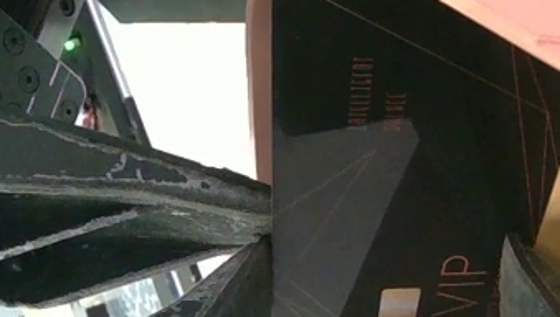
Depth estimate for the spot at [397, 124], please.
12.6 cm

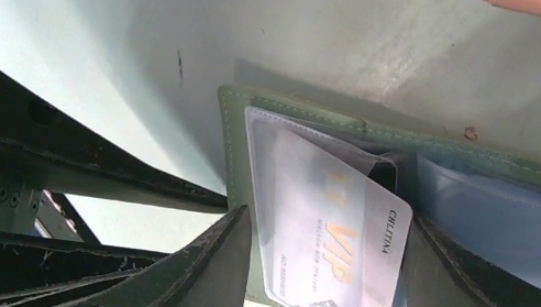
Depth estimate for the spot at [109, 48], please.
22.0 cm

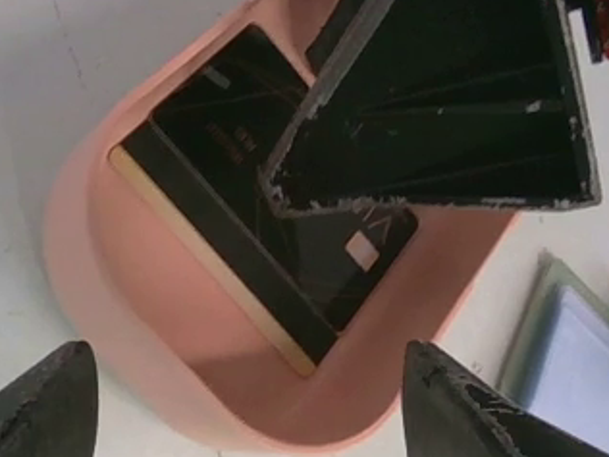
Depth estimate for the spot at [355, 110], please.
18.6 cm

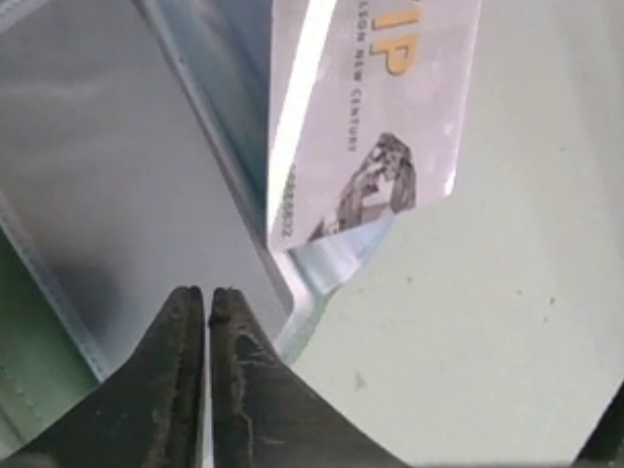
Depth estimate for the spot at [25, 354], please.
14.8 cm

